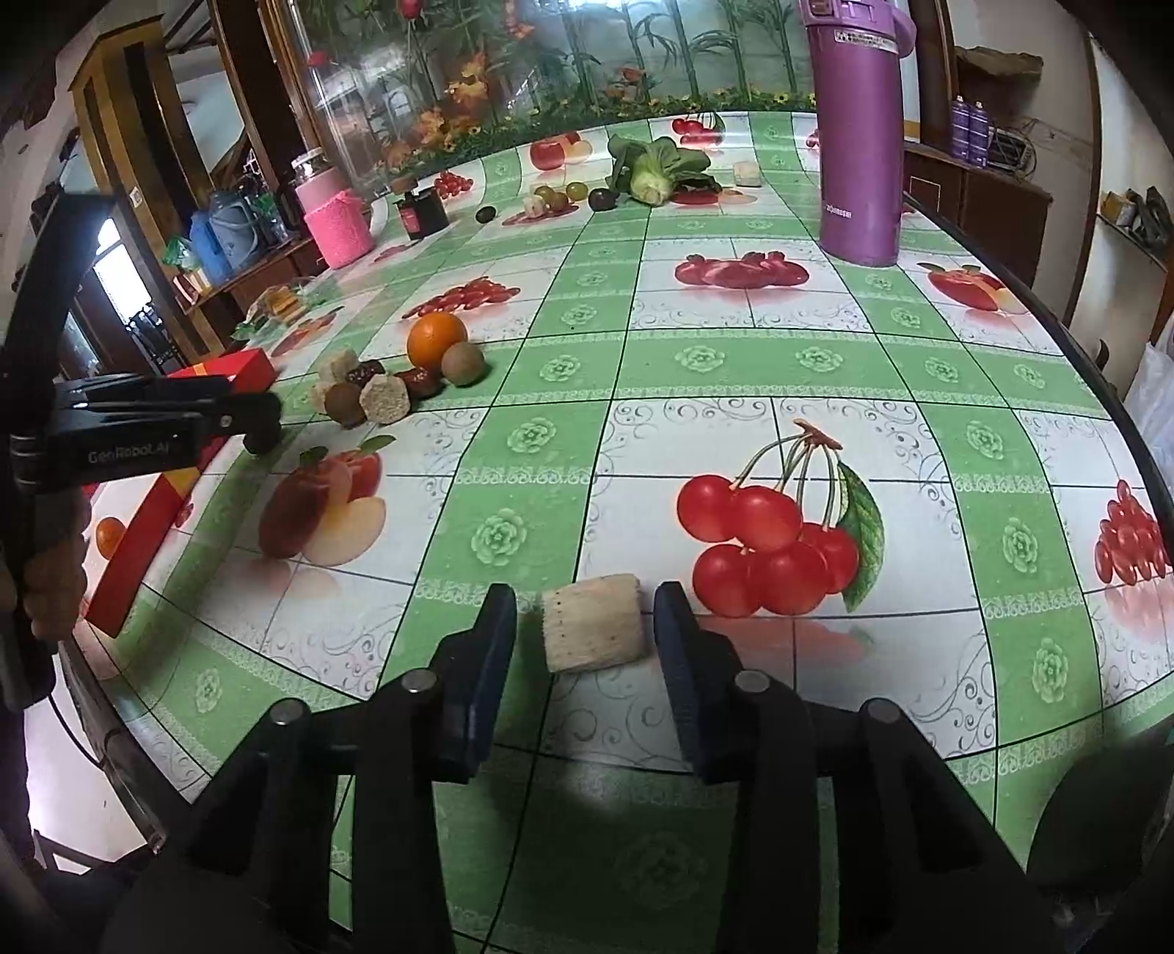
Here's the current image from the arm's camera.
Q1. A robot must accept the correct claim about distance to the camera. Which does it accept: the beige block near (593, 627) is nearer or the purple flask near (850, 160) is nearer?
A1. the beige block is nearer

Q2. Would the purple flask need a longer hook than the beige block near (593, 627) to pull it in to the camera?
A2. yes

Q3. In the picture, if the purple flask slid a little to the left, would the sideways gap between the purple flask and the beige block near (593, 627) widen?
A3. no

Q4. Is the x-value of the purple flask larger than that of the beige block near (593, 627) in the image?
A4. yes

